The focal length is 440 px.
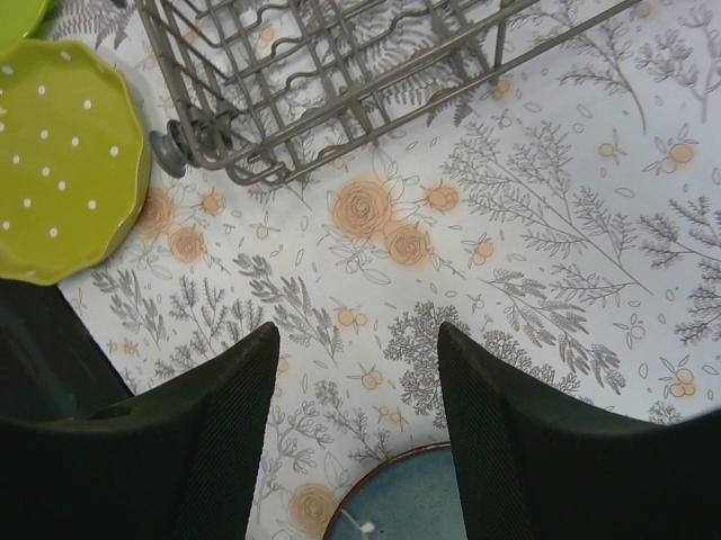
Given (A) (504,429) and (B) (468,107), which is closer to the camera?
(A) (504,429)

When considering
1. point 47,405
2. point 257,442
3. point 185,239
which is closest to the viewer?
point 257,442

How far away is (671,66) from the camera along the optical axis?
0.271 meters

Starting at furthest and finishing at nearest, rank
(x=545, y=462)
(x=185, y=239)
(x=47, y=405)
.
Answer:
1. (x=47, y=405)
2. (x=185, y=239)
3. (x=545, y=462)

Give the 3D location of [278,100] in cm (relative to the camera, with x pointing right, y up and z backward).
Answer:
(-6.1, 12.9, -32.7)

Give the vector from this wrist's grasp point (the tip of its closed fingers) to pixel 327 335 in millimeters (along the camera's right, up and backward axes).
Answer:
(-23, -24, -168)

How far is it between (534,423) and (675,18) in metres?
0.320

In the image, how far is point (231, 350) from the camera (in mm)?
113

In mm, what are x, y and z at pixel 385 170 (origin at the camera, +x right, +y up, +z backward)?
(17, 73, -310)

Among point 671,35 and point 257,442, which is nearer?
point 257,442

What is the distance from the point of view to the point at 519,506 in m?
0.071

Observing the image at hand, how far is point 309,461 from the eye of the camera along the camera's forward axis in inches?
12.57

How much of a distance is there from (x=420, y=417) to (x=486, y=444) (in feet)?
0.728

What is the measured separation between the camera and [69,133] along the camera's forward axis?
35.8 centimetres

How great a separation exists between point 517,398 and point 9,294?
450 mm

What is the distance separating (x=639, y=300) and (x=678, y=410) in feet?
0.230

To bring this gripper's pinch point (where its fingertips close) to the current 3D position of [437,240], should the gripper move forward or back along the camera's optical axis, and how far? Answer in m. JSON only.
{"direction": "forward", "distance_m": 0.152}

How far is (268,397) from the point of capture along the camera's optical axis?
13.2cm

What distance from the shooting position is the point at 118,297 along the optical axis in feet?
1.170

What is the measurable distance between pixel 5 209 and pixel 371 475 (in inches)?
14.55

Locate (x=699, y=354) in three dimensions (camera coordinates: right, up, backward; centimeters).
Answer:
(20.6, -4.9, -26.6)

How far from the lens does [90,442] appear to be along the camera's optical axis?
0.047 metres

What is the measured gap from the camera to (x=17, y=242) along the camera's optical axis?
0.367 metres

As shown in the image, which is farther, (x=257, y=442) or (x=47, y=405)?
(x=47, y=405)

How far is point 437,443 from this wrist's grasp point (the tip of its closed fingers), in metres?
0.160

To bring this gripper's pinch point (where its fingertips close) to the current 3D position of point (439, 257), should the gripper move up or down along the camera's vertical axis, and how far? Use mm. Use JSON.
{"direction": "up", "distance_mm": 31}

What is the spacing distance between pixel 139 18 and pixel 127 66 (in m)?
0.040
